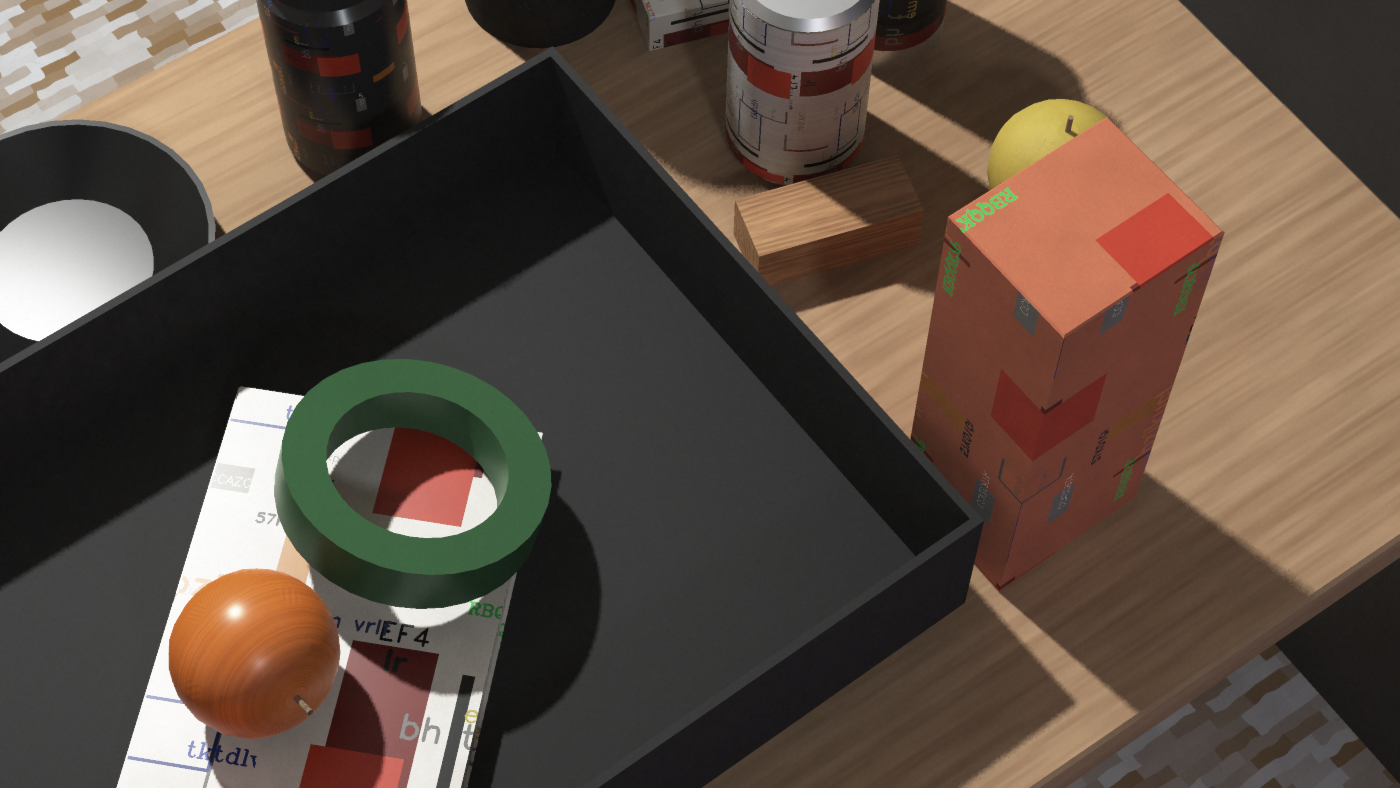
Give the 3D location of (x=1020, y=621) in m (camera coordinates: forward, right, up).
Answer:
(1.082, 0.136, -0.097)

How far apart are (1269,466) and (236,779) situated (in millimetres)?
466

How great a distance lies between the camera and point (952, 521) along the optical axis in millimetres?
1039

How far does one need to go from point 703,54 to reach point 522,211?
128 mm

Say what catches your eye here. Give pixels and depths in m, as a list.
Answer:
- block (828, 221): 1.153 m

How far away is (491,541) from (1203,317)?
353 millimetres

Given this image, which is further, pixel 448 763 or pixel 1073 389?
pixel 448 763

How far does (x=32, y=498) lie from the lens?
3.618 feet

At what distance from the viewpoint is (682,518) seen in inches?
43.38

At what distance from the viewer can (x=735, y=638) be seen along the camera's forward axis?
1.073 metres

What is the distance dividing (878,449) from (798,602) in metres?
0.075

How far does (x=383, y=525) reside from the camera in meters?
1.078

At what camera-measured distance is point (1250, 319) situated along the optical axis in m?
1.162

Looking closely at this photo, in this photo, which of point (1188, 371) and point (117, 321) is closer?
point (117, 321)

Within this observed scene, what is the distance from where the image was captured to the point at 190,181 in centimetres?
116.5

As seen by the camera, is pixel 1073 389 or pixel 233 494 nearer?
pixel 1073 389

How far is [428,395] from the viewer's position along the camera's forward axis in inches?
42.30

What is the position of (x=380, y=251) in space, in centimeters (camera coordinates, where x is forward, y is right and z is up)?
(116.8, -14.7, 6.5)
